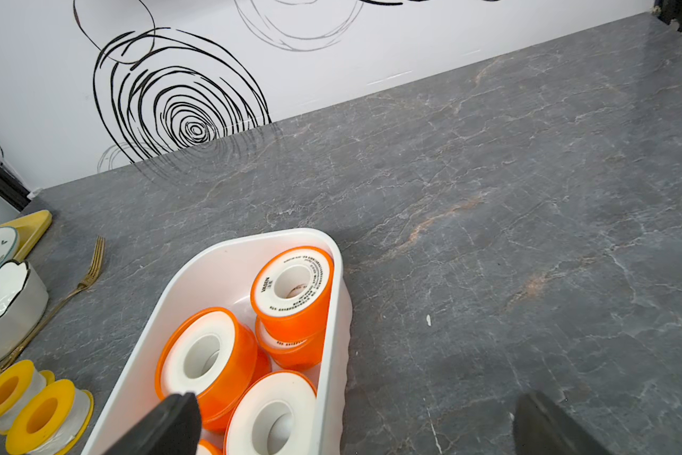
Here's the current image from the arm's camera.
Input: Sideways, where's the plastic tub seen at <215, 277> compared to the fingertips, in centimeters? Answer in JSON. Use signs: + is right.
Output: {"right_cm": -13.3}
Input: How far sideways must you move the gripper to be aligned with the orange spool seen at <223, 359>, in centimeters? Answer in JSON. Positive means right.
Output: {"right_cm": -9.7}
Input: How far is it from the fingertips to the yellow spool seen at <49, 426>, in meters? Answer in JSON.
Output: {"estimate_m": 0.355}
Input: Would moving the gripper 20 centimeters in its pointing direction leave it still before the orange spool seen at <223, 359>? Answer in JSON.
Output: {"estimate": false}
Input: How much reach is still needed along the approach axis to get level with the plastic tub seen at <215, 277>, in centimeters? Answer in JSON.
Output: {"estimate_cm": 20.6}
